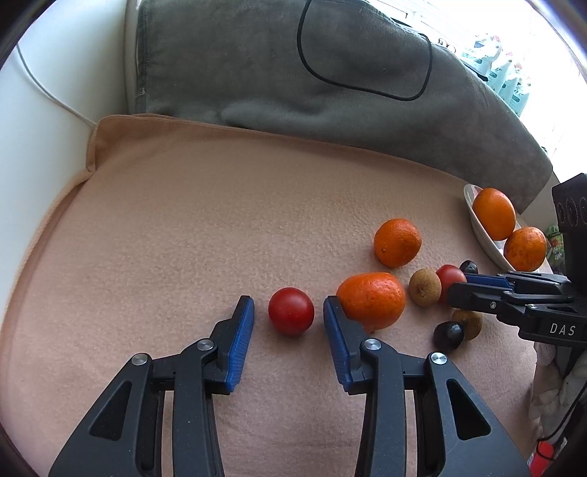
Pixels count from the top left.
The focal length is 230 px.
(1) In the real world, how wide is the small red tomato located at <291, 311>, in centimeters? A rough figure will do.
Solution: 2 cm.
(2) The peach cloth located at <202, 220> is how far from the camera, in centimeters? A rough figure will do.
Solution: 15 cm.
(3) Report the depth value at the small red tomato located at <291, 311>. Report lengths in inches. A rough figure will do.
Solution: 4 in.
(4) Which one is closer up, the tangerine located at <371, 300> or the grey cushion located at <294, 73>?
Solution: The tangerine.
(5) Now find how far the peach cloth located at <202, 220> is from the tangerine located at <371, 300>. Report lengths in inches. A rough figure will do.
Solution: 5 in.
